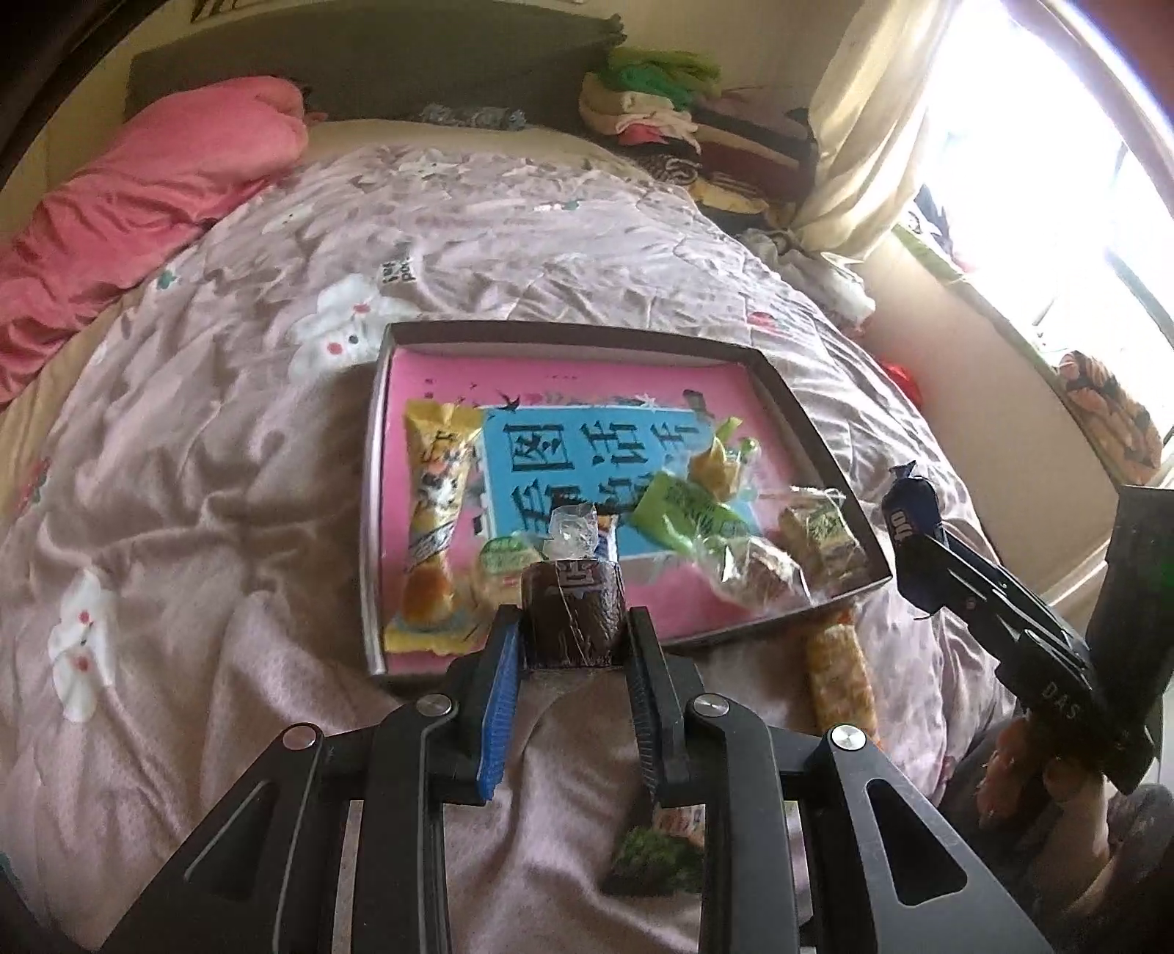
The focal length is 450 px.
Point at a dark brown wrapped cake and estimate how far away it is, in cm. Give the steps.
Position in the image: (573, 609)
Edge pixels: (571, 558), (575, 668)
Apparent size = √((575 - 571)² + (668 - 558)²) = 110 px
Real size ≈ 2.9 cm
Depth = focal length × real size / apparent size = 450 × 2.9 / 110 = 11.9 cm
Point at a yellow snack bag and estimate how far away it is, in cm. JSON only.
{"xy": [434, 514], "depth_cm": 18.7}
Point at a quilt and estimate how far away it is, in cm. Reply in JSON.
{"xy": [219, 514], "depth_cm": 18.7}
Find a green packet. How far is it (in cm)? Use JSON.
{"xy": [682, 514], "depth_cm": 25.8}
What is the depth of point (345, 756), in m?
0.065
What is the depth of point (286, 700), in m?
0.138
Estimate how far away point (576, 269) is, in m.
0.456
